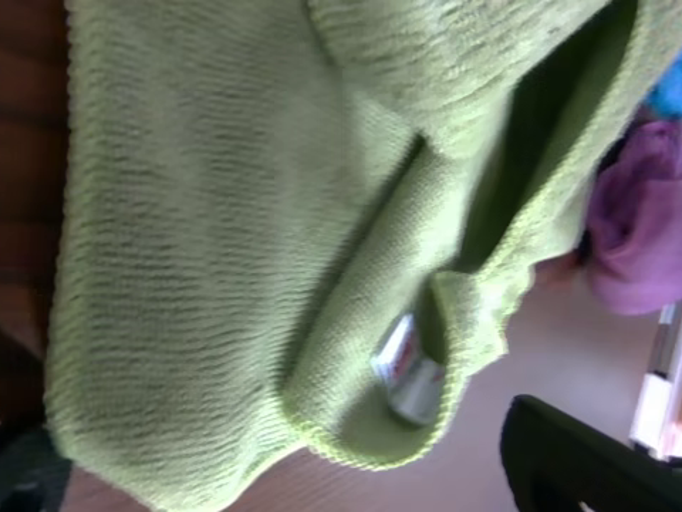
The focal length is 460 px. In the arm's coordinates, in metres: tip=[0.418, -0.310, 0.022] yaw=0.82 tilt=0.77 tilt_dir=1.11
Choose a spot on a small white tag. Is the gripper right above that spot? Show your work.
Small white tag: at (411, 374)
Where the gripper would land: (218, 384)
Gap right in the image: about 0.067 m
Gap up in the image: about -0.017 m (as if seen from straight overhead; perspective puts the point's pixel above the landing spot)
Image right, in the arm's axes = (cos(yaw), sin(yaw)) = (cos(0.82), sin(0.82)) = (0.682, 0.731)
Image up, in the arm's axes = (-sin(yaw), cos(yaw)) = (-0.731, 0.682)
Move = gap right * image right + gap up * image up = 0.067 * (0.682, 0.731) + (-0.017) * (-0.731, 0.682) = (0.058, 0.037) m
Goal = tip + move = (0.418, -0.310) + (0.058, 0.037) = (0.476, -0.273) m
Distance to move = sqrt(0.058^2 + 0.037^2) = 0.069 m
Lined up (within 0.02 m)? 0.069 >= 0.02, so no
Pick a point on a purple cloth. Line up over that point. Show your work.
Purple cloth: at (658, 215)
Where the gripper would land: (218, 384)
Gap right in the image: about 0.222 m
Gap up in the image: about 0.023 m
Image right, in the arm's axes = (cos(yaw), sin(yaw)) = (cos(0.82), sin(0.82)) = (0.682, 0.731)
Image up, in the arm's axes = (-sin(yaw), cos(yaw)) = (-0.731, 0.682)
Move = gap right * image right + gap up * image up = 0.222 * (0.682, 0.731) + 0.023 * (-0.731, 0.682) = (0.135, 0.178) m
Goal = tip + move = (0.418, -0.310) + (0.135, 0.178) = (0.553, -0.132) m
Distance to move = sqrt(0.135^2 + 0.178^2) = 0.223 m
Lined up before the move (within 0.02 m)? 0.223 >= 0.02, so no
